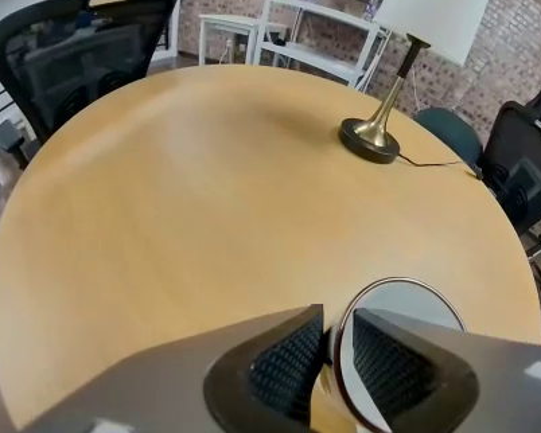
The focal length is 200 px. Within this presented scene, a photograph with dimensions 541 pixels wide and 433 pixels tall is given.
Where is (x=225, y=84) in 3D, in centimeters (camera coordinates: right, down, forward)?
(-12.2, -30.9, 44.8)

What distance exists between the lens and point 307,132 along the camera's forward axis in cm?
35.2

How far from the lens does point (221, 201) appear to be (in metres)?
0.237

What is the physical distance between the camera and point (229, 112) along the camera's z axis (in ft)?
1.192

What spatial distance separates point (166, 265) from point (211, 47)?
133.97 inches

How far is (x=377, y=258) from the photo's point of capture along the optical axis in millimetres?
205

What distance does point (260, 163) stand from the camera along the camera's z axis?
0.929 ft

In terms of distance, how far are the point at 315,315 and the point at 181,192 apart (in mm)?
204

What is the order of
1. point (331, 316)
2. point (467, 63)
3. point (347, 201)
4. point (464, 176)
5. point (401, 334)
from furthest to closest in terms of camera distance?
1. point (467, 63)
2. point (464, 176)
3. point (347, 201)
4. point (331, 316)
5. point (401, 334)

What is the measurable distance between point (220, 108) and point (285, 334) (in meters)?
0.400

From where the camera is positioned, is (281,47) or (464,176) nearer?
(464,176)

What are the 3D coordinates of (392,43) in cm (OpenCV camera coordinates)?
(101.2, -166.7, 130.9)

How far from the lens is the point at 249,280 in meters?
0.185

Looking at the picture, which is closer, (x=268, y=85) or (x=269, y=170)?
(x=269, y=170)

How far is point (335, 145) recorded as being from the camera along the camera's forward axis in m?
0.336

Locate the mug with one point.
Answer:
(415,303)

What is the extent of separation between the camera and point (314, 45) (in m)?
1.759

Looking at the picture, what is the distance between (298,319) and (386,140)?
1.196 ft
